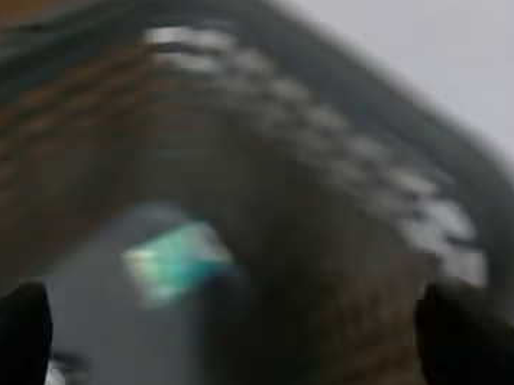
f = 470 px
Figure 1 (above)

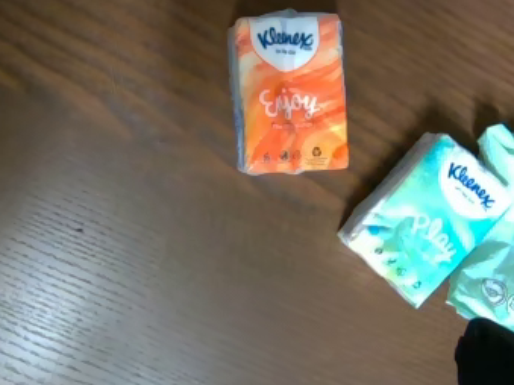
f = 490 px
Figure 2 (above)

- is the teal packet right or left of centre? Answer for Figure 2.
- right
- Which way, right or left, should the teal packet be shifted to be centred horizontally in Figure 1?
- right
